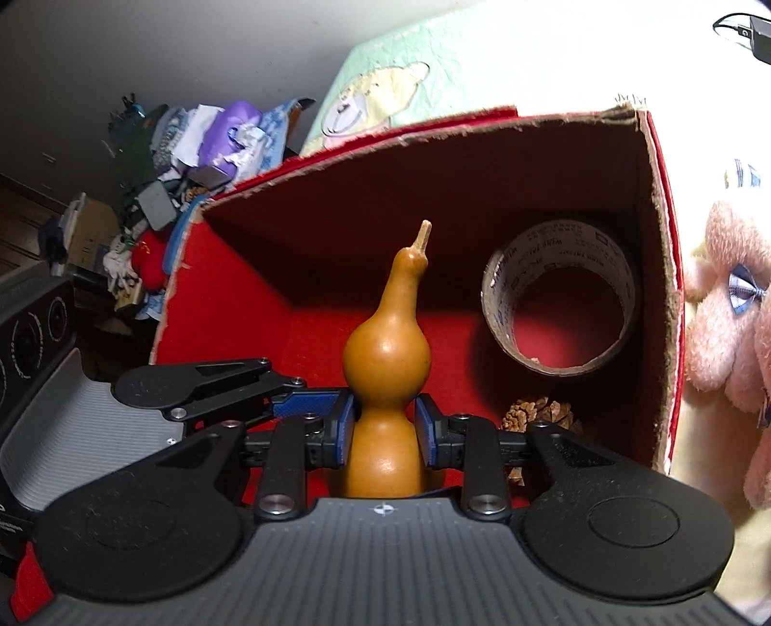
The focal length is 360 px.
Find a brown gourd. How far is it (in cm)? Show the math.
Pixel: (386, 357)
Edge pixels: (342, 359), (431, 359)
Size in pixels = 431 - 342 = 89 px
Physical size: about 3.4 cm
Depth = focal length * physical size / size in pixels = 360 * 3.4 / 89 = 13.8 cm
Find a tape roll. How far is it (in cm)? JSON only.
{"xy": [559, 299], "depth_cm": 21.4}
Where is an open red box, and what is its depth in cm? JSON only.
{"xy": [251, 308], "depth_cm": 30.4}
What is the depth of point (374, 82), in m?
0.40
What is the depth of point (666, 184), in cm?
7.9
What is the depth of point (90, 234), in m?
0.89
